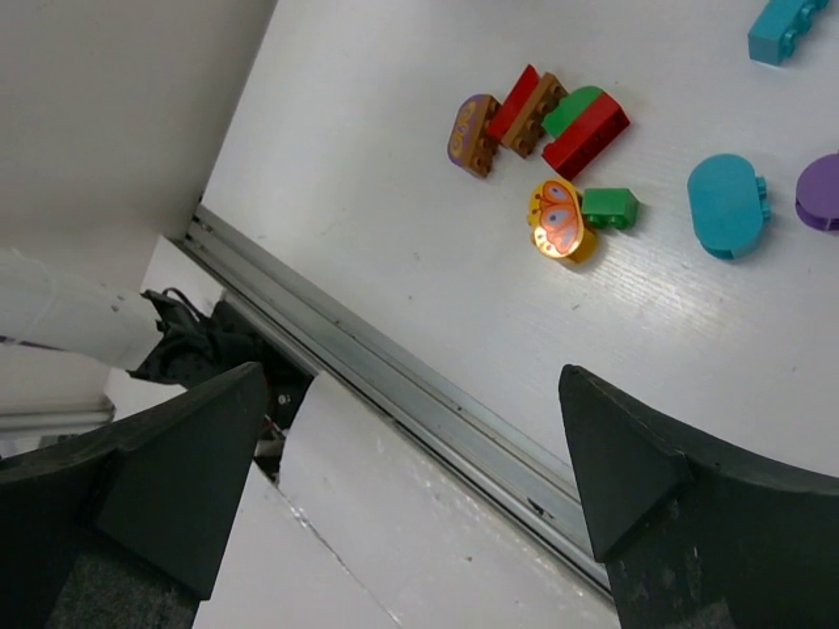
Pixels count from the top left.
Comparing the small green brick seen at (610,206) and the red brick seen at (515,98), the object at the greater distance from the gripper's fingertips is the red brick.
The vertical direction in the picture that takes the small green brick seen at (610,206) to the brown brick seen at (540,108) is up.
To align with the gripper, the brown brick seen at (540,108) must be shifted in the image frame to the left.
